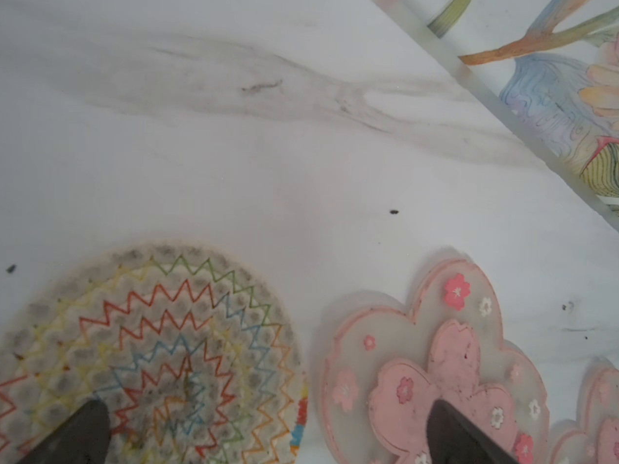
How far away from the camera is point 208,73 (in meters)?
0.128

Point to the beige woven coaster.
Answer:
(133, 380)

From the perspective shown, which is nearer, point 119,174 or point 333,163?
point 119,174

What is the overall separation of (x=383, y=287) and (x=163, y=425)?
10.4 cm

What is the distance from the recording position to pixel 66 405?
0.086m

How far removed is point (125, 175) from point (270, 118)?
0.063 meters

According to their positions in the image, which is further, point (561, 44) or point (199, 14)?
point (561, 44)

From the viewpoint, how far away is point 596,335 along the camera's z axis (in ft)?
0.811

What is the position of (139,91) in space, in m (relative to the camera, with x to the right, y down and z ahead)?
(-0.062, -0.048, 0.114)

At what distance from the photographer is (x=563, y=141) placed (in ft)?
0.942

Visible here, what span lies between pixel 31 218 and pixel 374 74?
0.530 feet

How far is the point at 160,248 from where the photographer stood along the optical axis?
4.25 inches

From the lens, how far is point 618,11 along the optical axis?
207 millimetres

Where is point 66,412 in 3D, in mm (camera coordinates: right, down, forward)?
(-69, 48, 86)

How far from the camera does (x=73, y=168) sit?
99mm

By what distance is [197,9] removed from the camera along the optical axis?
130mm

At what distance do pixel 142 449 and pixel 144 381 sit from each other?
0.019 metres

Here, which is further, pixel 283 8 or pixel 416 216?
pixel 416 216
